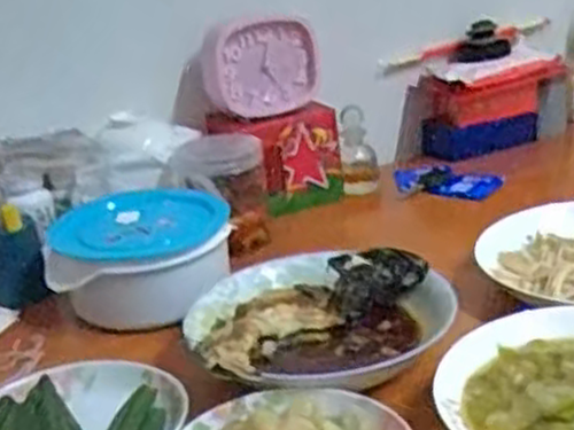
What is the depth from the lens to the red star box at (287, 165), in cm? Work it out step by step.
Edges: (206, 132), (339, 132)
Physical size across the line of sight ~ 15.1 cm
Apparent size = 339 - 206 = 133 px
Focal length ~ 890 px
Distance from the camera = focal length * physical size / apparent size = 890 * 15.1 / 133 = 101.0 cm
